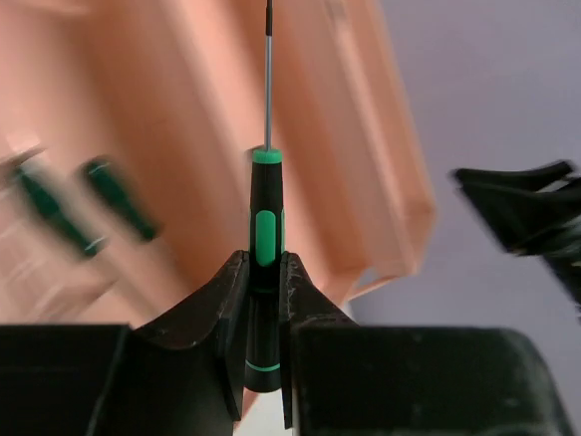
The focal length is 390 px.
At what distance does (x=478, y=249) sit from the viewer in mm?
704

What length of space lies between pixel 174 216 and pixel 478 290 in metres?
0.57

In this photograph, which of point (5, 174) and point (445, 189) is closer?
point (5, 174)

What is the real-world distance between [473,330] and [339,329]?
12 millimetres

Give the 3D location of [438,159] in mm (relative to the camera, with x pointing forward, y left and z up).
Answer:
(693, -261, 103)

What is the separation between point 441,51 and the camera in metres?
0.65

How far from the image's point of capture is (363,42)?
1.612 ft

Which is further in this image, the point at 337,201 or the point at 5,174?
the point at 337,201

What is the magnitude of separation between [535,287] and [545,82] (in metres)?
0.34

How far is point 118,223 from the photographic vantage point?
38.0 cm

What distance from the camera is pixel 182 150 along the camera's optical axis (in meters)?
0.38

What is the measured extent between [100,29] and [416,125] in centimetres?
52.6

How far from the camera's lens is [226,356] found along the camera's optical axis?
8.1cm

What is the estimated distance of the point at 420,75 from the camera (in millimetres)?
670

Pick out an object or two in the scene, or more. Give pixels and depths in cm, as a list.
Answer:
- black-and-green screwdriver [265, 224]: 13.0 cm

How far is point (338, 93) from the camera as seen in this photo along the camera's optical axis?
36.8cm

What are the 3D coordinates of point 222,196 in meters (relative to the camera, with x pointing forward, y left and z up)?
(0.322, 0.056, 0.018)
